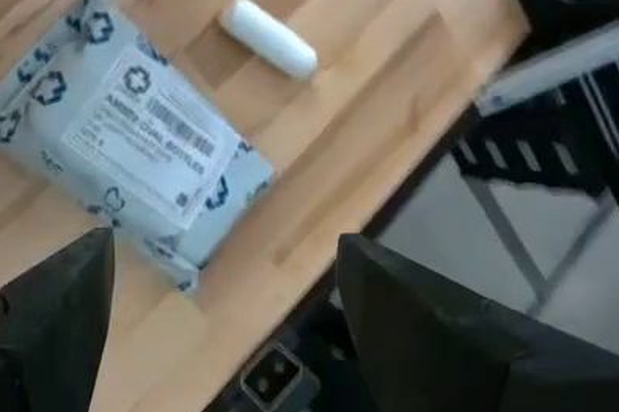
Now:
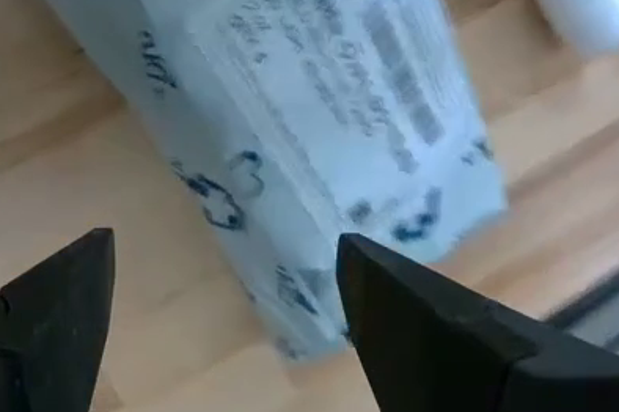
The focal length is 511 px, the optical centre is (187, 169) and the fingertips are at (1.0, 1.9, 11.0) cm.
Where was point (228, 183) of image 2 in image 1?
[106, 204]
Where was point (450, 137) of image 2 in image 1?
[220, 149]
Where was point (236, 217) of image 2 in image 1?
[116, 221]
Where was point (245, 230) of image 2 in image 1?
[121, 226]
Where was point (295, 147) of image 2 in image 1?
[134, 178]
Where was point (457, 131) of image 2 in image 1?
[223, 144]
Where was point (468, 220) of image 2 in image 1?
[251, 188]
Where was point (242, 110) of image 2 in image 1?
[102, 169]
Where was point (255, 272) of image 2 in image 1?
[138, 246]
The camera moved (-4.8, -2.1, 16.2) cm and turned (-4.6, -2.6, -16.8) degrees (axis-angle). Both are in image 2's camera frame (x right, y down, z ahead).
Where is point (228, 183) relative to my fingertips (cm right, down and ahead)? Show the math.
Match in image 1: (106, 204)
Lens distortion: small
With the camera's turn undone = (106, 204) rotated by (4.6, 2.6, 16.8) degrees = (129, 142)
Parallax in x = 129 - 228 = -99 px
Pixels from centre = 129 - 187 = -58 px
Depth = (focal length * move right - pixels from centre * move ahead) / parallax = (511 * (-4.8) - (-58) * 16.2) / (-99) = (-2452.8 - (-939.6)) / (-99) = -1513.2 / (-99) = 15.3 cm
Right of the camera = (x - centre x) * depth / focal length = (228 - 187) * 15.3 / 511 = 1.2 cm
Down from the camera = (y - centre y) * depth / focal length = (183 - 169) * 15.3 / 511 = 0.4 cm
Offset = (right, down, depth) - fingertips = (1.2, 0.4, 15.3) - (1.0, 1.9, 11.0) = (0.2, -1.5, 4.3) cm
Between the fingers? no
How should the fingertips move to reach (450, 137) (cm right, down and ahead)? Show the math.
Match in image 1: (220, 149)
Lens distortion: small
With the camera's turn undone = (220, 149) rotated by (4.6, 2.6, 16.8) degrees = (254, 122)
Parallax in x = 254 - 450 = -196 px
Pixels from centre = 254 - 187 = 67 px
Depth = (focal length * move right - pixels from centre * move ahead) / parallax = (511 * (-4.8) - 67 * 16.2) / (-196) = (-2452.8 - 1085.4) / (-196) = -3538.2 / (-196) = 18.1 cm
Right of the camera = (x - centre x) * depth / focal length = (450 - 187) * 18.1 / 511 = 9.3 cm
Down from the camera = (y - centre y) * depth / focal length = (137 - 169) * 18.1 / 511 = -1.1 cm
Offset = (right, down, depth) - fingertips = (9.3, -1.1, 18.1) - (1.0, 1.9, 11.0) = (8.3, -3.0, 7.1) cm
Between the fingers? no
